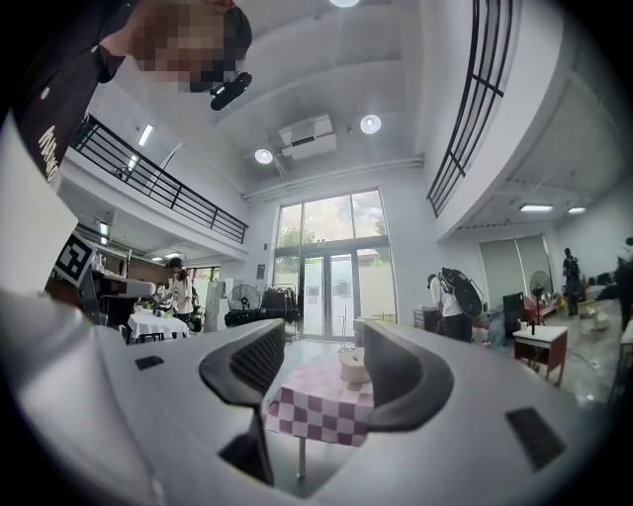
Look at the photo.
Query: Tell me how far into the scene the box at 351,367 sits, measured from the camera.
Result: 0.59 m.
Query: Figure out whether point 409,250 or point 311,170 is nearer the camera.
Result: Point 409,250.
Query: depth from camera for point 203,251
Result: 4.14 m.
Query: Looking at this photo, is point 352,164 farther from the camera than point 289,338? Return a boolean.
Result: True
